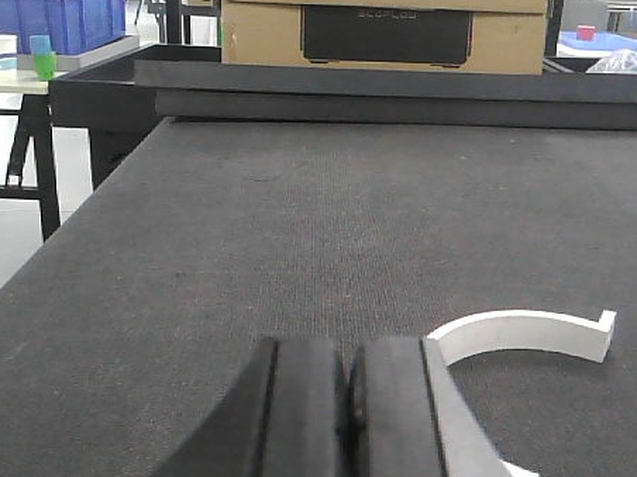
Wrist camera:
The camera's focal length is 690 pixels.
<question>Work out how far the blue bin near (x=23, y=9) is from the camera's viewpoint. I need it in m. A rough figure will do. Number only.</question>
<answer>1.45</answer>
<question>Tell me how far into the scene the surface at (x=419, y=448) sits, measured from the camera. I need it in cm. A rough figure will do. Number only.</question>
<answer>8</answer>
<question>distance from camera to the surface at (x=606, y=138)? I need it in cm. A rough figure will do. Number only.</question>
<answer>93</answer>
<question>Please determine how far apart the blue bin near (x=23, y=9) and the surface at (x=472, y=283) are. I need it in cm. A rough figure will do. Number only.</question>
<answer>130</answer>
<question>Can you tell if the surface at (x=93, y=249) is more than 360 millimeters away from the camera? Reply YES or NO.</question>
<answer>YES.</answer>
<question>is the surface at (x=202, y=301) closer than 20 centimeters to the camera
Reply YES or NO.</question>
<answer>NO.</answer>
